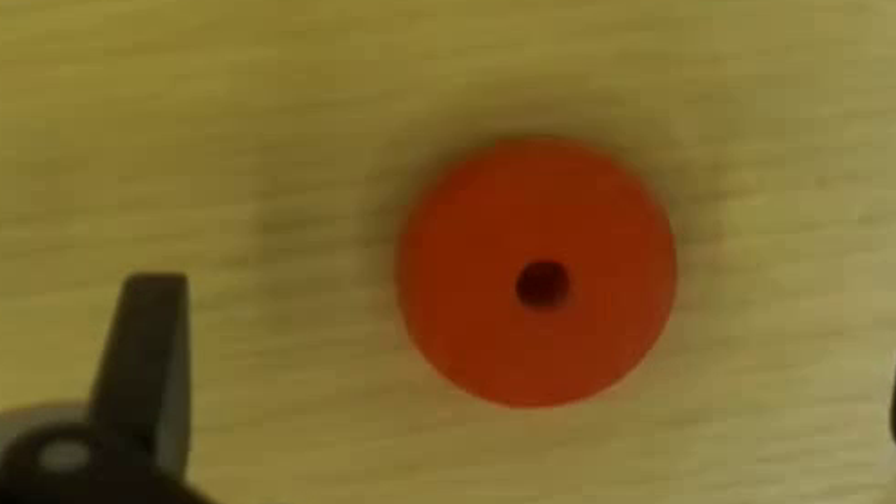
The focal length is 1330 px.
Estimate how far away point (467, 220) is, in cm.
17.1
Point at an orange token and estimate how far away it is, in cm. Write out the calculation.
Pixel: (537, 256)
Endpoints: (398, 272), (675, 272)
Size in the image = 675 - 398 = 277 px
Actual size ≈ 3.6 cm
Distance from the camera = focal length × actual size / size in the image = 1330 × 3.6 / 277 = 17.3 cm
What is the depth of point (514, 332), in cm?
17.5
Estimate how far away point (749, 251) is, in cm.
18.4
